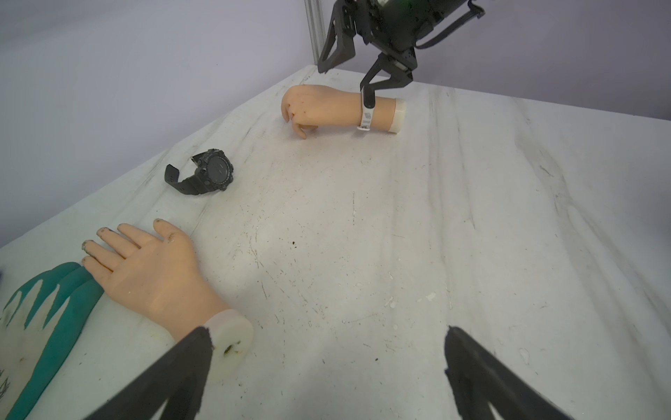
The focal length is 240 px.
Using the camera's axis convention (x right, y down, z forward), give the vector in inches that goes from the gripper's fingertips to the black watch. -6.6, -3.5, 9.6
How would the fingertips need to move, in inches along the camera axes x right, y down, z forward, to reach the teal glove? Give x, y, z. -11.5, 1.7, 6.0
